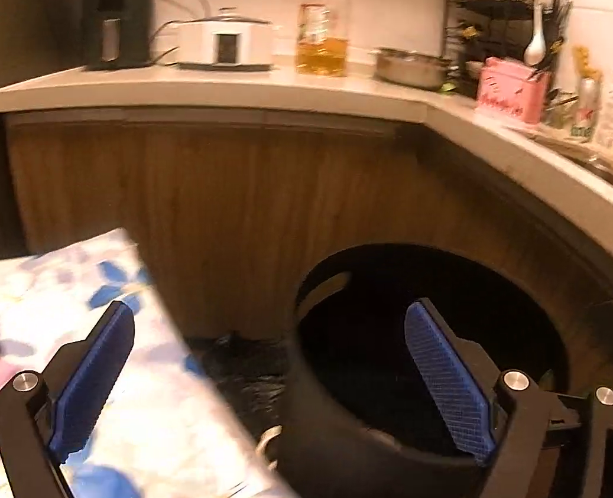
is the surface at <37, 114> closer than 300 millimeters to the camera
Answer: no
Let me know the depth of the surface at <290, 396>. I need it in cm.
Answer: 23 centimeters
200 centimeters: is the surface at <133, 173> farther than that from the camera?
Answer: no
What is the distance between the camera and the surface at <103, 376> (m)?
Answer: 0.08 meters
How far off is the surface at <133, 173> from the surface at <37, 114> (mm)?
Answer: 269 millimeters
